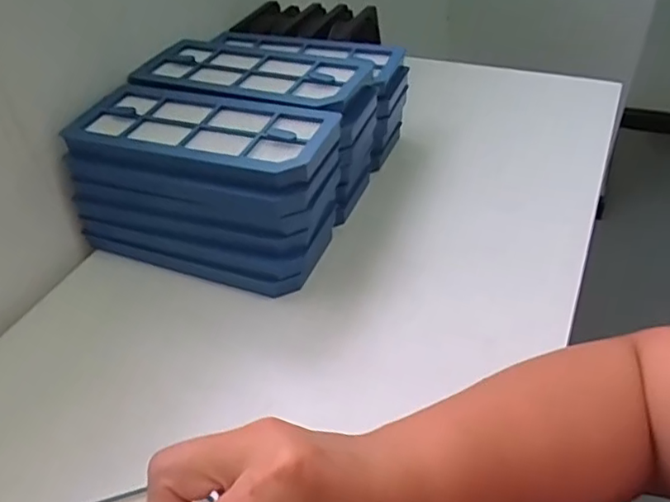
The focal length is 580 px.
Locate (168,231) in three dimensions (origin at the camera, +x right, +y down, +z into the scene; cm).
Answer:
(-13.6, -1.6, 47.2)

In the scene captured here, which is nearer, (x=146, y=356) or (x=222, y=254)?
(x=222, y=254)

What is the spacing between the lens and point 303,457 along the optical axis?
21.7cm

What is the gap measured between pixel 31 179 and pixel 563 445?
1.373 feet

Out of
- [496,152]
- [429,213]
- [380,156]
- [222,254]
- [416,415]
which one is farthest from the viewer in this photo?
[429,213]

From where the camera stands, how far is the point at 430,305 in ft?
3.47

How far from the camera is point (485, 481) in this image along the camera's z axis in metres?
0.28

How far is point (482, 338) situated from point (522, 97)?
20.27 inches

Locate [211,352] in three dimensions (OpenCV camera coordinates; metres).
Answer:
(-0.162, 0.134, 0.763)

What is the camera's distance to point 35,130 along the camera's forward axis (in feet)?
1.45

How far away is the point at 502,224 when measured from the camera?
95.4 cm

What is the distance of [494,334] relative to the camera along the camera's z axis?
3.571ft

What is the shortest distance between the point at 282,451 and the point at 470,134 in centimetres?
67.2

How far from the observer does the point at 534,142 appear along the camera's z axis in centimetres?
81.2

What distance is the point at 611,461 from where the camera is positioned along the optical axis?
29.7 centimetres

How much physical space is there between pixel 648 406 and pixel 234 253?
0.980ft

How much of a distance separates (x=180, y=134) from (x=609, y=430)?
0.36 metres

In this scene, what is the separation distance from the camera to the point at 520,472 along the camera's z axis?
28.8 cm

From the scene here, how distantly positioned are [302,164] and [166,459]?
230mm

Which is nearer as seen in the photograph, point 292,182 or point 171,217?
point 292,182

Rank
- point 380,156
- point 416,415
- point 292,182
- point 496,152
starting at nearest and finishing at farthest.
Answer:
point 416,415, point 292,182, point 380,156, point 496,152

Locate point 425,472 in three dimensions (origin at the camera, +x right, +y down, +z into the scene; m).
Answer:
(0.041, 0.099, 0.259)

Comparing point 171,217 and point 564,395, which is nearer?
point 564,395
